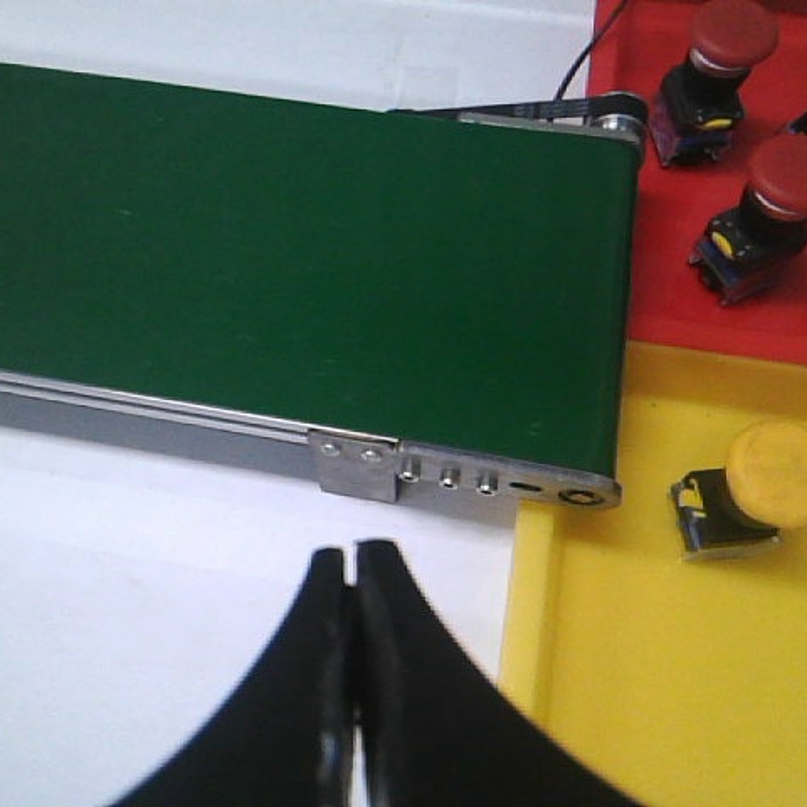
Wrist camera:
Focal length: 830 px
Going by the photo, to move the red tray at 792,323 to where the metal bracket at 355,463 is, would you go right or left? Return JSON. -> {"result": "left"}
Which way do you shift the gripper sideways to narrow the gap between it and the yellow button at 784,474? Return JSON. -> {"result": "right"}
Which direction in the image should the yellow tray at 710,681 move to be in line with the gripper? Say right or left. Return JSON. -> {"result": "left"}
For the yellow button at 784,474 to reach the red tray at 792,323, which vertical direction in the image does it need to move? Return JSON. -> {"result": "up"}
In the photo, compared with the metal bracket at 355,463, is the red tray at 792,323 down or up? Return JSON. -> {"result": "up"}
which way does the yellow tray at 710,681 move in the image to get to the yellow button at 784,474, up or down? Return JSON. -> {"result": "up"}
